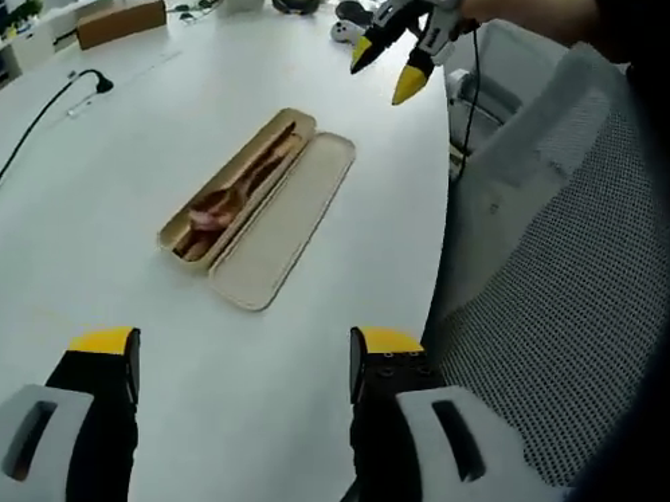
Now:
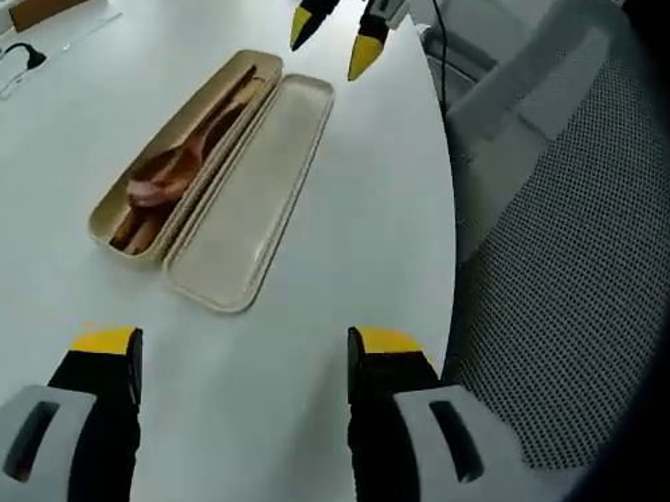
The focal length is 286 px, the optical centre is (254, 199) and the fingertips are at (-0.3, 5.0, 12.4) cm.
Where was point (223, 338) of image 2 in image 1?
[246, 333]
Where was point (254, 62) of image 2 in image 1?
[294, 119]
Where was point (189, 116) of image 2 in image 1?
[239, 163]
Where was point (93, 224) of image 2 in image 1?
[161, 236]
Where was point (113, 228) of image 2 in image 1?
[175, 240]
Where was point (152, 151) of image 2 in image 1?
[210, 188]
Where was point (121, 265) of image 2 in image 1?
[178, 269]
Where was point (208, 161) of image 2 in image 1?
[251, 200]
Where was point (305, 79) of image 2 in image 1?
[333, 137]
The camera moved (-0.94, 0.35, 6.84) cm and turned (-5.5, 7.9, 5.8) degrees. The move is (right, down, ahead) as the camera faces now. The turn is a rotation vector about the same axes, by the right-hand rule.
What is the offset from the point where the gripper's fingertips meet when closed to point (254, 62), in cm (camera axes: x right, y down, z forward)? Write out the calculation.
Match in image 1: (294, 119)
Lens distortion: too large to triangulate
Estimated depth ≈ 27.4 cm
Right of the camera ≈ 0.0 cm
Down from the camera ≈ -14.4 cm
Offset = (right, down, depth) − fingertips = (0.0, -14.4, 27.4) − (-0.3, 5.0, 12.4) = (0.3, -19.4, 15.0) cm
Is that point where the fingertips would close? no
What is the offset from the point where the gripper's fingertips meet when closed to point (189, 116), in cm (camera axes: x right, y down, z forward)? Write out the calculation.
Match in image 1: (239, 163)
Lens distortion: too large to triangulate
Estimated depth ≈ 22.4 cm
Right of the camera ≈ -5.3 cm
Down from the camera ≈ -6.9 cm
Offset = (right, down, depth) − fingertips = (-5.3, -6.9, 22.4) − (-0.3, 5.0, 12.4) = (-5.0, -11.9, 10.0) cm
Is that point where the fingertips would close? no
